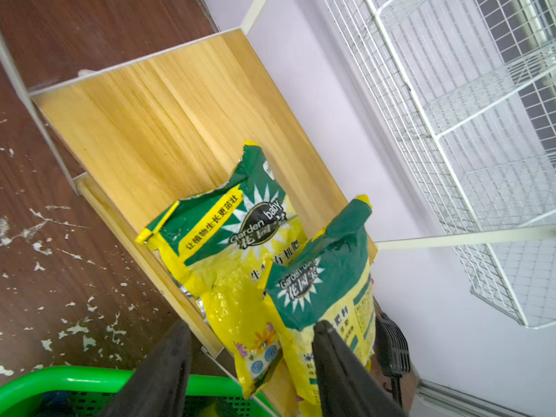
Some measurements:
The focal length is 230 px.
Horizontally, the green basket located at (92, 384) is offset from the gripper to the left.
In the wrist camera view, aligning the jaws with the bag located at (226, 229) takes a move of 1.5 cm left and 1.1 cm up.
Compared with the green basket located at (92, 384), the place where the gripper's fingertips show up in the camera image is higher.
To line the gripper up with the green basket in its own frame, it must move 14.8 cm down.
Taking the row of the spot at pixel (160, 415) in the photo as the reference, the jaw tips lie above it.
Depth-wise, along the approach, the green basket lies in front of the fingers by 5.9 cm.
